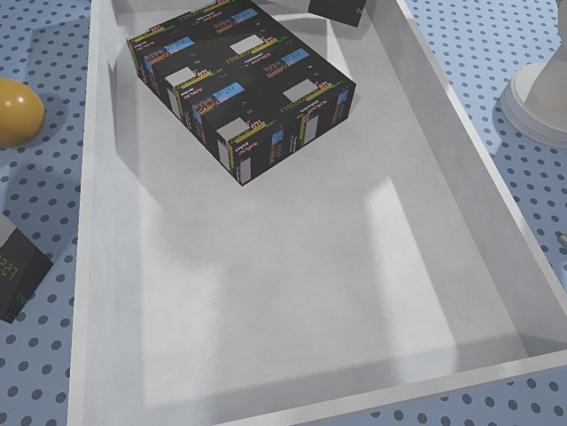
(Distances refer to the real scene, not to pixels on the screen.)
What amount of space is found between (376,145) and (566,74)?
0.23 m

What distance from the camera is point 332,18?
55.1 centimetres

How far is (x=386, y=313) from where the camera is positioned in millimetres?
412

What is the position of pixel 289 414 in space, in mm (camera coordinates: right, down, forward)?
(4, 142, 297)

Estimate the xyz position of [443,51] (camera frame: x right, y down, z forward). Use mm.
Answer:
(240, -241, 627)

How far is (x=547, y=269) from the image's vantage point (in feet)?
1.20

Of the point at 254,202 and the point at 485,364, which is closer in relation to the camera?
the point at 485,364

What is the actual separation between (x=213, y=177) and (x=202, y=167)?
0.02m

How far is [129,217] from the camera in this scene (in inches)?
17.83

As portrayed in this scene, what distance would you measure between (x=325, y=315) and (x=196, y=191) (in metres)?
0.20

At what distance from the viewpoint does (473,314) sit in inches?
16.39

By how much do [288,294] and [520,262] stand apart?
221 mm

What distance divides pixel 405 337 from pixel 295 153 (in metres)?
0.24

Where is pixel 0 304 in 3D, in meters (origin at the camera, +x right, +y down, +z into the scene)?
(-0.248, 0.080, 0.370)

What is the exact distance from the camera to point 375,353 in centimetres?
39.2

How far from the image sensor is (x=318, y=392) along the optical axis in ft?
1.22

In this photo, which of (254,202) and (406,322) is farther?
(254,202)

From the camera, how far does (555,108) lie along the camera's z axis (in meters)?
0.52

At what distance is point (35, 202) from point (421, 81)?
1.550 feet

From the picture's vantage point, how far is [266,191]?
18.87 inches
